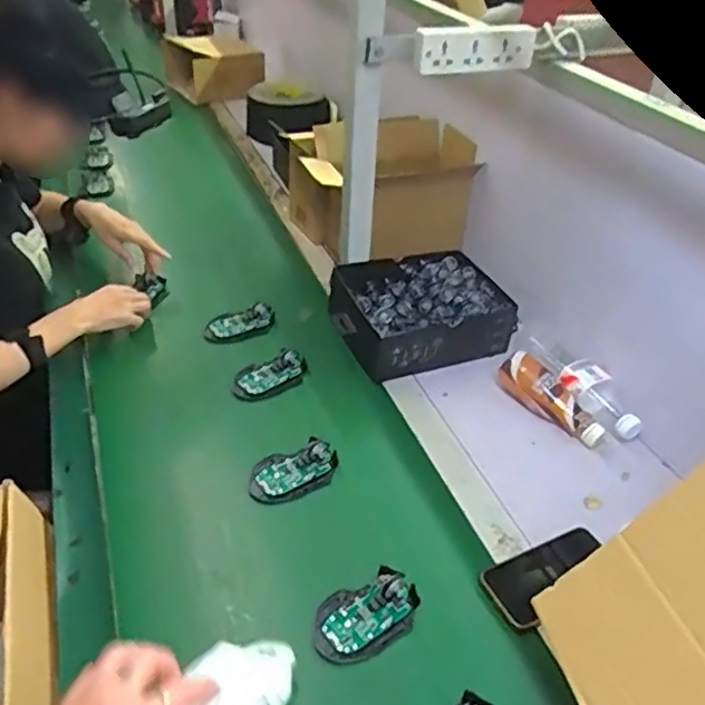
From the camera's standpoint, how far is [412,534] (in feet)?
2.473

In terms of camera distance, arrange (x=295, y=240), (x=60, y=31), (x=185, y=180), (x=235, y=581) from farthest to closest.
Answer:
(x=185, y=180) > (x=295, y=240) > (x=60, y=31) > (x=235, y=581)

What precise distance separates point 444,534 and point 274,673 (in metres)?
0.258

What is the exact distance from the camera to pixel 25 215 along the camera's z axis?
3.380ft

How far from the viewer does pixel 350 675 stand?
0.631 meters

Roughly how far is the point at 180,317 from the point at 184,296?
6.2 cm

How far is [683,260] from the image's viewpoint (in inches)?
32.14

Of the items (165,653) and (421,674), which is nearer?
(165,653)

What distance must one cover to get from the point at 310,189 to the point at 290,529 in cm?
67.7

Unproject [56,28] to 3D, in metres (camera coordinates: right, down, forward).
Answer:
(-0.386, -0.423, 0.872)

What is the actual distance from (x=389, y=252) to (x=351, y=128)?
0.282m

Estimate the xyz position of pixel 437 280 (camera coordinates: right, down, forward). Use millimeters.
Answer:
(135, -114, 1059)

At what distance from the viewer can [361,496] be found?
794mm

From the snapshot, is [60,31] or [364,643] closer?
[364,643]

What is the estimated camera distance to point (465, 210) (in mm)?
1169

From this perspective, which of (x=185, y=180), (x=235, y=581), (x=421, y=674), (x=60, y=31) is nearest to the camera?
(x=421, y=674)

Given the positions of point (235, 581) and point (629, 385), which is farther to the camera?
point (629, 385)

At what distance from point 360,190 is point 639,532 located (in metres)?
0.628

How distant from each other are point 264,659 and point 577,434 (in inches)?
19.88

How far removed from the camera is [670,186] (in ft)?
2.656

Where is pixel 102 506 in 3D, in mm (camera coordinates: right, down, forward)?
(-290, 179, 775)

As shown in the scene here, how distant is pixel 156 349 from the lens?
1017mm

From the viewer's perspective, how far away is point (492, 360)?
1015 mm
